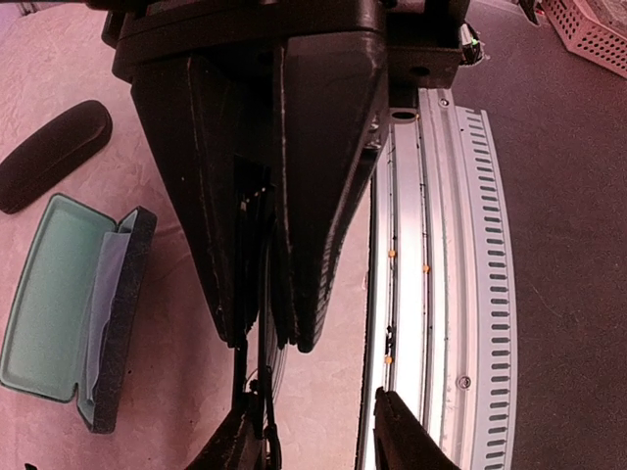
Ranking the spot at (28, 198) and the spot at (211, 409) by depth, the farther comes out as the spot at (28, 198).
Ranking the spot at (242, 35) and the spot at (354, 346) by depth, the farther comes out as the spot at (354, 346).
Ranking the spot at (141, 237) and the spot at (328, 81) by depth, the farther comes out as the spot at (141, 237).
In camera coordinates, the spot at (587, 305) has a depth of 261 mm.
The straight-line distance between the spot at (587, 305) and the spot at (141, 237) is 393 mm.
